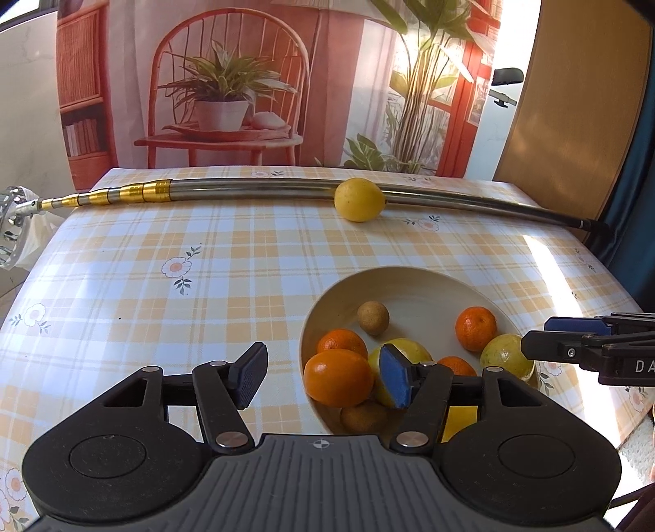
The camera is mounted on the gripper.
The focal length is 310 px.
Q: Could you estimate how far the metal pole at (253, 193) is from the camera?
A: 383 mm
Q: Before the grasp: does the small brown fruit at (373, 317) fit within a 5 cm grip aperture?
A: yes
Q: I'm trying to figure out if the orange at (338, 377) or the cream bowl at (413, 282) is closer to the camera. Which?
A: the orange
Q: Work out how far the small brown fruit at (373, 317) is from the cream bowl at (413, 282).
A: 69 mm
